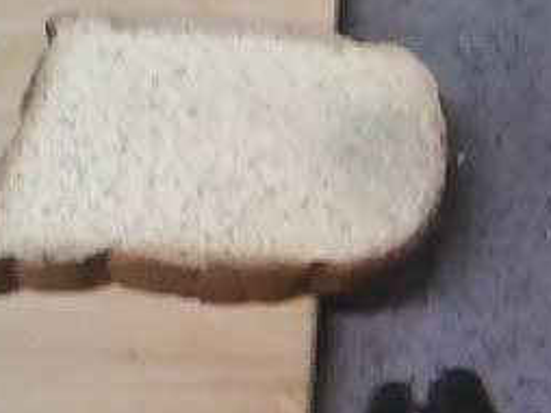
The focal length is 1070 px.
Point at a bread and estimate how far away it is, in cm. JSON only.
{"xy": [222, 168], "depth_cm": 33.4}
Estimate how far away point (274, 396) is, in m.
0.304
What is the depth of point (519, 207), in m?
0.375
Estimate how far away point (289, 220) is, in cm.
32.3
